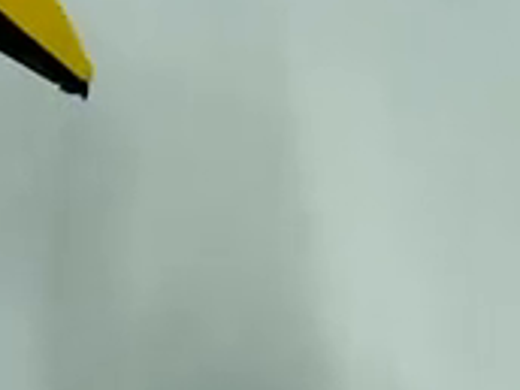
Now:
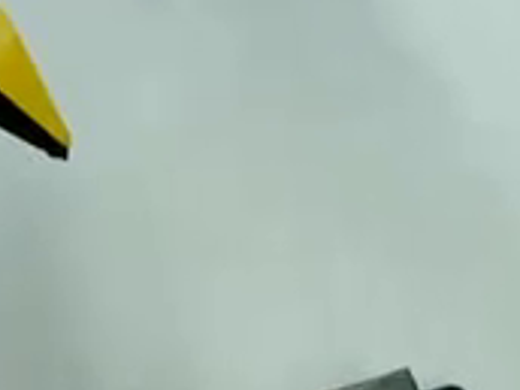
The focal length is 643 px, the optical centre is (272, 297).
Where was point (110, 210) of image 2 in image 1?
[127, 87]
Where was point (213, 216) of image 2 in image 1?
[255, 119]
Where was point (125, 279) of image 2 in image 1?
[127, 190]
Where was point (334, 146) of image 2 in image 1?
[433, 50]
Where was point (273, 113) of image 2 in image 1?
out of view
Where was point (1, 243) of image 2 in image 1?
out of view
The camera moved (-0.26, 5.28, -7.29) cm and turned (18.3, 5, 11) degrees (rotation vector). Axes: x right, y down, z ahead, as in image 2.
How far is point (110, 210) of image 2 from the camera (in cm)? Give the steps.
Same point in image 1: (127, 87)
Lens distortion: too large to triangulate
Depth ≈ 31.2 cm
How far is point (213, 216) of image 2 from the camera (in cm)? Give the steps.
Same point in image 1: (255, 119)
Lens distortion: too large to triangulate
Depth ≈ 30.7 cm
